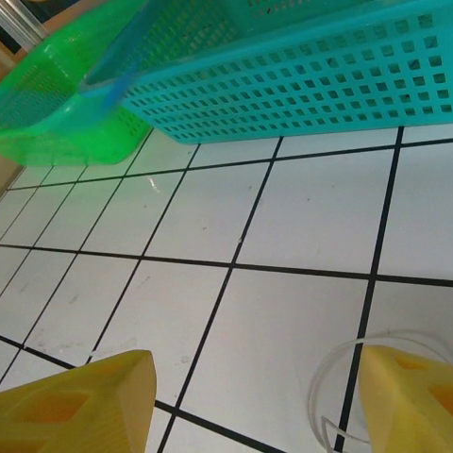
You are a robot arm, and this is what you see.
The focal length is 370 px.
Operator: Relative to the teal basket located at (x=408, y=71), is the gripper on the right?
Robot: no
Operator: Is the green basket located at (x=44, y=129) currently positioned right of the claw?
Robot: no
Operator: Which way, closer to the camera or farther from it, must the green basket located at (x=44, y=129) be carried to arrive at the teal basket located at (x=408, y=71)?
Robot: closer
